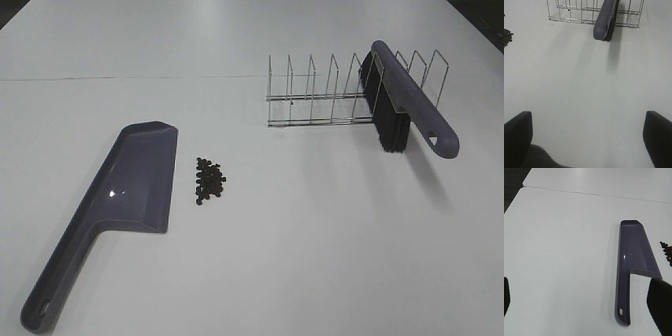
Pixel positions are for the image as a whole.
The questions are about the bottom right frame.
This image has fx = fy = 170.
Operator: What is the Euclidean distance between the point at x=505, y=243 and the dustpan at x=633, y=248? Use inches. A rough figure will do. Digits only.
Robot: 14
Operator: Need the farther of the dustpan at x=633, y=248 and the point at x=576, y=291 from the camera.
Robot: dustpan at x=633, y=248
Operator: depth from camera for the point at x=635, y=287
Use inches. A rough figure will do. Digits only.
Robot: 17
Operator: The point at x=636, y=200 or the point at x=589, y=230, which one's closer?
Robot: point at x=589, y=230
